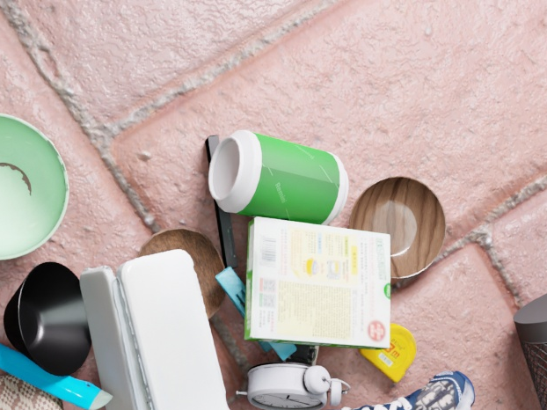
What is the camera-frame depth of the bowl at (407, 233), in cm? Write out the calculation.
Edge pixels: (372, 184), (432, 263)
Physical size across the view ~ 11.7 cm
Size in the image = sqrt((432 - 372)**2 + (263 - 184)**2) = 99 px
Focal length ~ 810 px
Depth = focal length * physical size / size in the image = 810 * 11.7 / 99 = 95.7 cm
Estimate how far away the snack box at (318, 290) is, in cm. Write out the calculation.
Edge pixels: (246, 282), (390, 282)
Physical size across the view ~ 15.9 cm
Size in the image = 390 - 246 = 144 px
Depth = focal length * physical size / size in the image = 810 * 15.9 / 144 = 89.4 cm
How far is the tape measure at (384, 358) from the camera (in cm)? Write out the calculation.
Edge pixels: (361, 349), (399, 381)
Physical size across the view ~ 6.0 cm
Size in the image = sqrt((399 - 361)**2 + (381 - 349)**2) = 50 px
Depth = focal length * physical size / size in the image = 810 * 6.0 / 50 = 97.2 cm
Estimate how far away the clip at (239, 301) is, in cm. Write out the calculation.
Edge pixels: (219, 272), (288, 357)
Physical size across the view ~ 12.6 cm
Size in the image = sqrt((288 - 219)**2 + (357 - 272)**2) = 109 px
Depth = focal length * physical size / size in the image = 810 * 12.6 / 109 = 93.6 cm
